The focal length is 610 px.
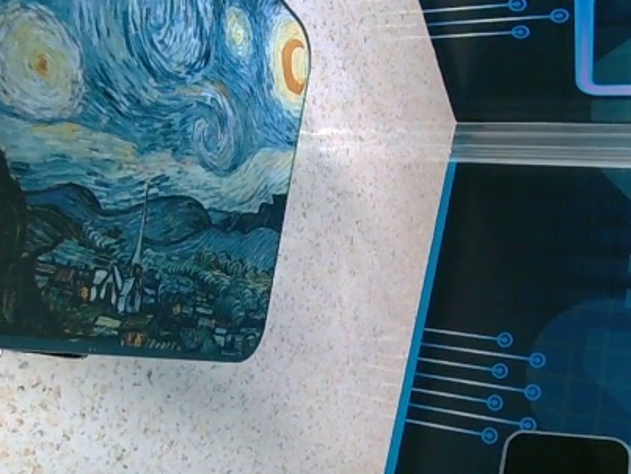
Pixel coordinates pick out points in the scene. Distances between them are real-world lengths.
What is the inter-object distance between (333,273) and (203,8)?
298mm

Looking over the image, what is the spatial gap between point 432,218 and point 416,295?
0.315 feet

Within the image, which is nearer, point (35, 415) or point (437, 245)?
point (35, 415)

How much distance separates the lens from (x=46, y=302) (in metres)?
0.142

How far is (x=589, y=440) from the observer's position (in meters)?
0.188

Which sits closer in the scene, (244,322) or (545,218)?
(244,322)

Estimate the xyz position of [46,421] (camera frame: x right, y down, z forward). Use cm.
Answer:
(-10.2, 7.0, 23.5)

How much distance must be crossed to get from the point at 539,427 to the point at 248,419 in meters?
0.399

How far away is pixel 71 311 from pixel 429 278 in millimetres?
619

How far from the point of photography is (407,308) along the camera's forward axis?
63.7cm

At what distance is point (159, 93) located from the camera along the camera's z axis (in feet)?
0.561

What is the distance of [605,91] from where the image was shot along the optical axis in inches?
26.51

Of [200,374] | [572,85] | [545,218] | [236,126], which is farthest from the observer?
[545,218]

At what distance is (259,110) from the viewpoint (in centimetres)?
21.6

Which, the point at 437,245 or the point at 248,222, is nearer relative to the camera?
the point at 248,222

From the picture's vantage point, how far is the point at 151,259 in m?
0.172

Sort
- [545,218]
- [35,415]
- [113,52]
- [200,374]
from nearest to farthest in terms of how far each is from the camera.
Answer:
1. [113,52]
2. [35,415]
3. [200,374]
4. [545,218]

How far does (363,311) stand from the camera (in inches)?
20.65

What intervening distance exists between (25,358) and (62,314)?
0.096m

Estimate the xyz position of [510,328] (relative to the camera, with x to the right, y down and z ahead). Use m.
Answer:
(0.229, 0.107, 0.692)

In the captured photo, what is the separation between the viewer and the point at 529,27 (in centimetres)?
62.5

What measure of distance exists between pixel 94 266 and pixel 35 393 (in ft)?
0.340

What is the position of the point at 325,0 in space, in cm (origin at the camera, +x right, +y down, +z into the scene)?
(0.8, -15.8, 42.4)
